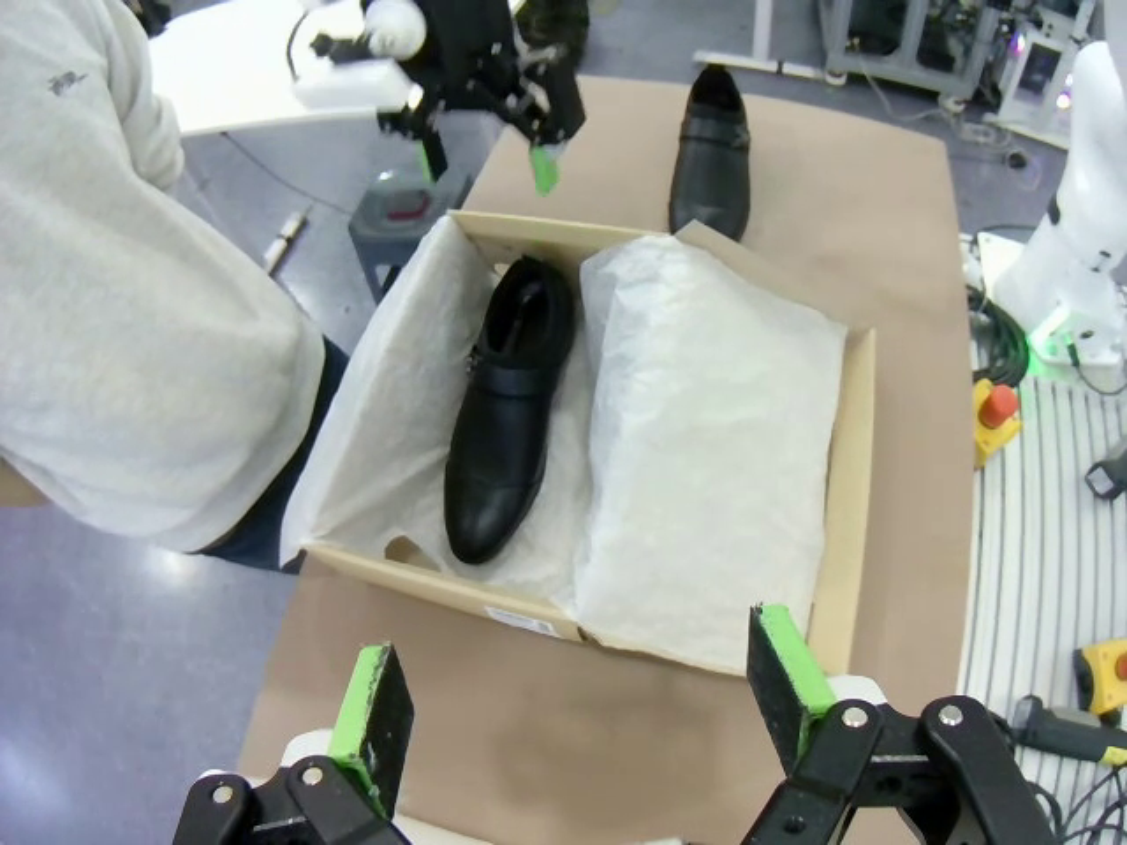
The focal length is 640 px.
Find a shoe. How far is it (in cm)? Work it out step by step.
Position in the image: (502, 411)
Edges: (473, 563), (541, 261)
Size in the image = √((541 - 473)² + (563 - 261)²) = 310 px
Real size ≈ 27.5 cm
Depth = focal length · real size / size in the image = 640 · 27.5 / 310 = 56.8 cm
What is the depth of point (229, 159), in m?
2.290
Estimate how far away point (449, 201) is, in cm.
140.6
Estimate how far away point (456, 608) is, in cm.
49.4
